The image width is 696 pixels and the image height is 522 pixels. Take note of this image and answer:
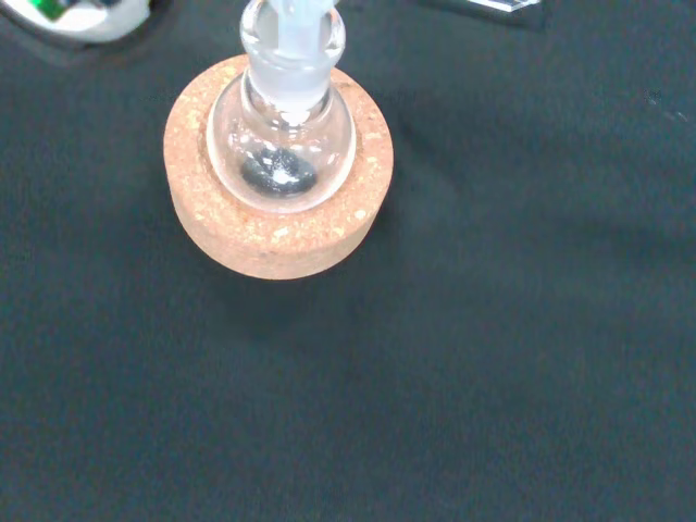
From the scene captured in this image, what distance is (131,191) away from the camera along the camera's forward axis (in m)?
0.243

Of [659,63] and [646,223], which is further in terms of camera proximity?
[659,63]

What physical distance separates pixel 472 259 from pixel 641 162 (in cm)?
9.2

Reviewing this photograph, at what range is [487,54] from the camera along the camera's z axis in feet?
0.960

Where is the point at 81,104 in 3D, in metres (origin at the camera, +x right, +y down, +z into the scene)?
(-0.101, -0.059, 0.251)

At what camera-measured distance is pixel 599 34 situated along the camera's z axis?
0.308m

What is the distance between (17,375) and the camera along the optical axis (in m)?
0.215

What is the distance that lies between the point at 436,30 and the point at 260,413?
18.0 centimetres

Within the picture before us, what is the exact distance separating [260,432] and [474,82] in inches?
6.71

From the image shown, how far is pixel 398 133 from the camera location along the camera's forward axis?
0.271m

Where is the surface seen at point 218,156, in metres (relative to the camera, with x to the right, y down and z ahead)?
(-0.044, -0.035, 0.218)

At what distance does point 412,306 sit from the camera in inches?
9.68

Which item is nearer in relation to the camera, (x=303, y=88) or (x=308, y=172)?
(x=303, y=88)

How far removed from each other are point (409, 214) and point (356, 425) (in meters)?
0.084

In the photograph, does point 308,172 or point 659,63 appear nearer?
point 308,172

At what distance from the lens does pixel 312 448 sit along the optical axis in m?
0.222

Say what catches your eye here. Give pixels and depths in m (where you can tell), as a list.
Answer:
- small round-bottom flask [282, 134]: 0.206 m
- cork ring [276, 226]

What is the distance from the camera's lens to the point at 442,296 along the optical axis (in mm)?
249
